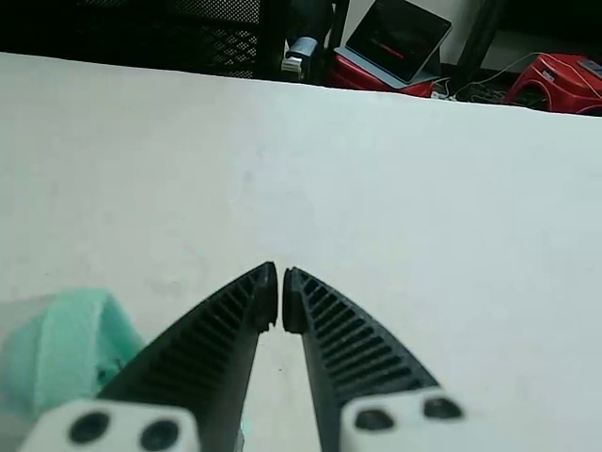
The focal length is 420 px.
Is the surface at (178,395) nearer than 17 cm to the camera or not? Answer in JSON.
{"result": true}
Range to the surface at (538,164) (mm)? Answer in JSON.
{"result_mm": 433}
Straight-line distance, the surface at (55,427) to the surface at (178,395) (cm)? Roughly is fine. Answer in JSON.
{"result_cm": 2}
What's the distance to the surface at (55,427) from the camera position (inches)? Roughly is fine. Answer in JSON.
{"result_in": 3}
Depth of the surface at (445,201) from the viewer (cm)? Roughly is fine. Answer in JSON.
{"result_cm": 36}
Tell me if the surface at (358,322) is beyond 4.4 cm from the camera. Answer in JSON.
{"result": true}
